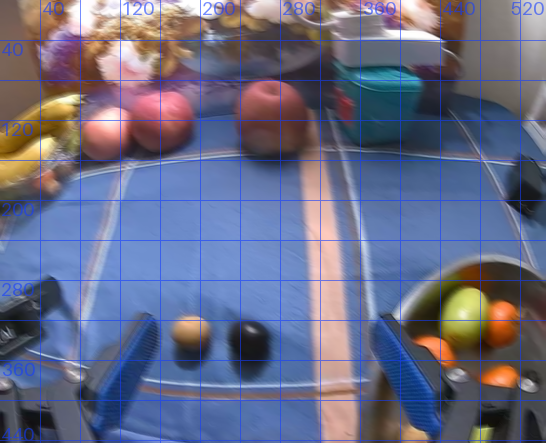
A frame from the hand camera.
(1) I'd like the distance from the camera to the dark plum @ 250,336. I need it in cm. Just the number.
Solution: 16.8
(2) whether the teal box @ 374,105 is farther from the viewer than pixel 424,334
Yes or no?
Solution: yes
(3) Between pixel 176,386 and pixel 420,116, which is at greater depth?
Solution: pixel 420,116
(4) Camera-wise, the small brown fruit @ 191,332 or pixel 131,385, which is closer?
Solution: pixel 131,385
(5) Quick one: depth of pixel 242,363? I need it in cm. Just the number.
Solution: 17.6
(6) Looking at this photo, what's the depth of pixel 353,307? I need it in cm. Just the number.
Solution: 19.4
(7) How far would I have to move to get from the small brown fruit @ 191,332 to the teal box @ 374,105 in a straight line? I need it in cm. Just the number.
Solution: 26.1
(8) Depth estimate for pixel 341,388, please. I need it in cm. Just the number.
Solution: 16.2
